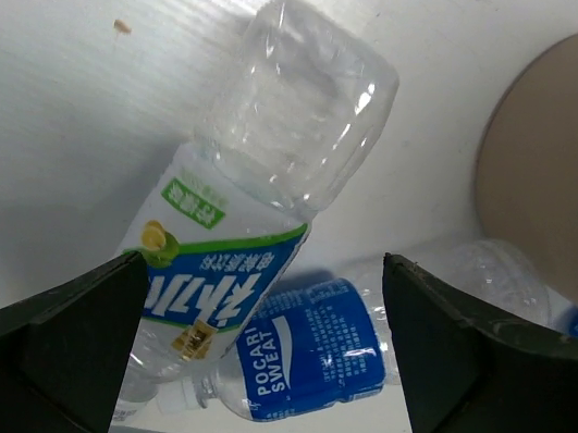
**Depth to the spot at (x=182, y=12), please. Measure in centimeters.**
18.3 cm.

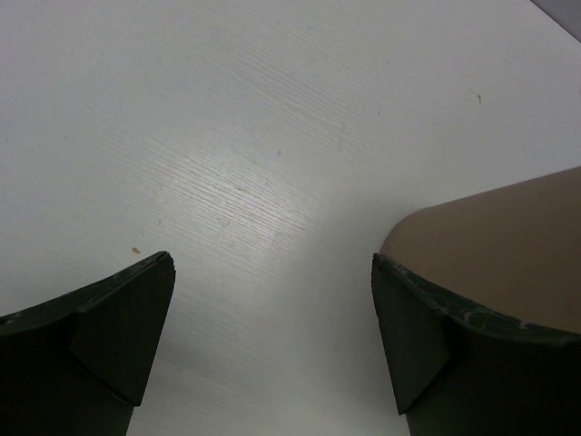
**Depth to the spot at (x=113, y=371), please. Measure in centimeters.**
9.7 cm.

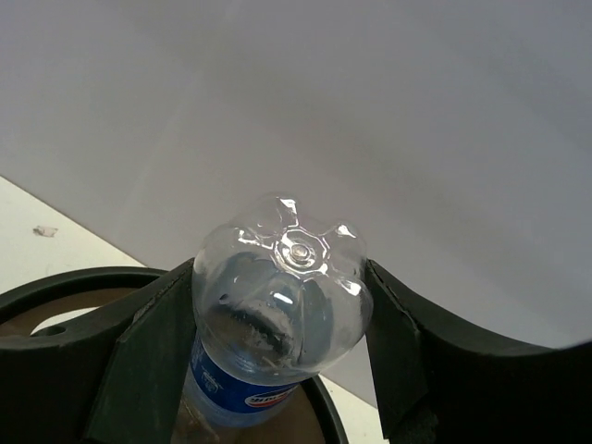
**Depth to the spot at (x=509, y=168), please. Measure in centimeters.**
47.2 cm.

